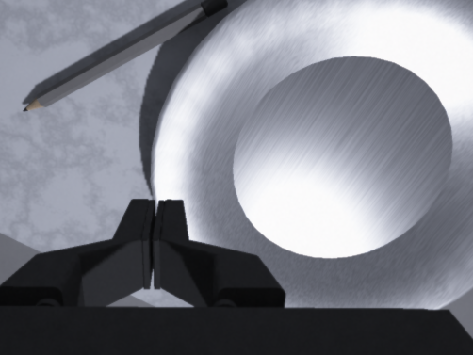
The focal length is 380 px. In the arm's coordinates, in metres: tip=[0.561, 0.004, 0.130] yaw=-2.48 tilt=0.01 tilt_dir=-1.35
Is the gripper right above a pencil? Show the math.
Pencil: pixel (130, 51)
Where the gripper would land: (171, 127)
Error right in the picture ≈ -0.022 m
Error up in the picture ≈ 0.043 m
Picture right, in the arm's axes = (cos(yaw), sin(yaw)) = (cos(-2.48), sin(-2.48)) = (-0.789, -0.614)
Picture up, in the arm's axes = (-sin(yaw), cos(yaw)) = (0.614, -0.789)
Move = error right × picture right + error up × picture up = -0.022 × (-0.789, -0.614) + 0.043 × (0.614, -0.789) = (0.044, -0.020) m
New position = tip + move = (0.561, 0.004) + (0.044, -0.020) = (0.605, -0.016) m
Length of the move = √(0.044² + (-0.020)²) = 0.048 m
Lined up (within 0.02 m)? 0.048 ≥ 0.02, so no
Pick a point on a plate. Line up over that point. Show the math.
Plate: pixel (341, 134)
Where the gripper would land: (171, 127)
Error right in the picture ≈ 0.106 m
Error up in the picture ≈ -0.009 m
Picture right, in the arm's axes = (cos(yaw), sin(yaw)) = (cos(-2.48), sin(-2.48)) = (-0.789, -0.614)
Picture up, in the arm's axes = (-sin(yaw), cos(yaw)) = (0.614, -0.789)
Move = error right × picture right + error up × picture up = 0.106 × (-0.789, -0.614) + (-0.009) × (0.614, -0.789) = (-0.089, -0.058) m
New position = tip + move = (0.561, 0.004) + (-0.089, -0.058) = (0.472, -0.054) m
Length of the move = √((-0.089)² + (-0.058)²) = 0.106 m
Lined up to begin with (within 0.02 m)? 0.106 ≥ 0.02, so no
